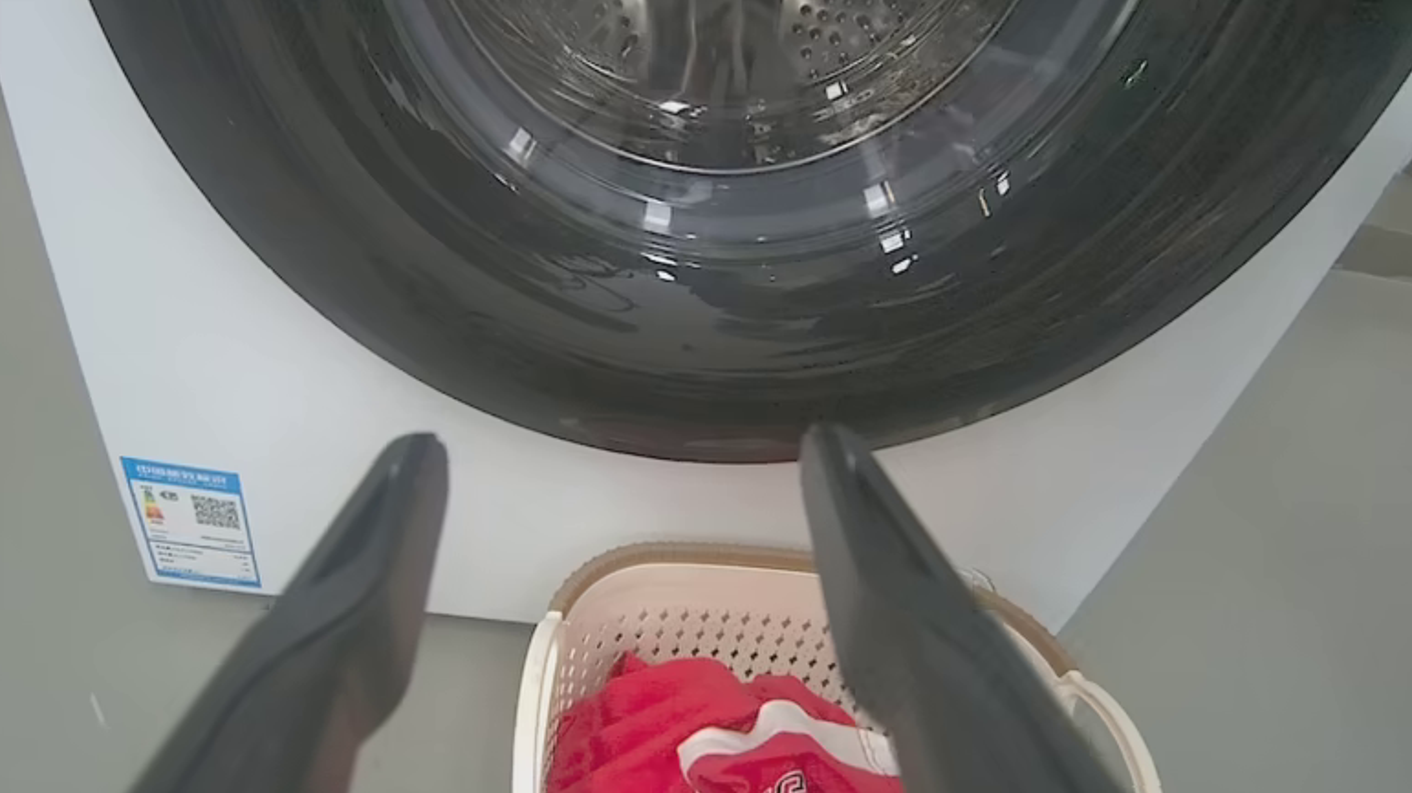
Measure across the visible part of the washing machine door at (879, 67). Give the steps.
True size ≈ 48.9 cm
Edges: (123, 67), (1409, 67)
Size in the image = 1409 − 123 = 1286 px
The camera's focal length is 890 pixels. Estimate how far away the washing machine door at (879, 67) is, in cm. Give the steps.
Distance from the camera = focal length × true size / size in the image = 890 × 48.9 / 1286 = 33.8 cm
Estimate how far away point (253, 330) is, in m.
0.45
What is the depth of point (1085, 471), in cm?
46.1
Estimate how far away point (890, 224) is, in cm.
42.0
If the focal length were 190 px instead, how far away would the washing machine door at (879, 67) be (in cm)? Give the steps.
Distance from the camera = focal length × true size / size in the image = 190 × 48.9 / 1286 = 7.2 cm
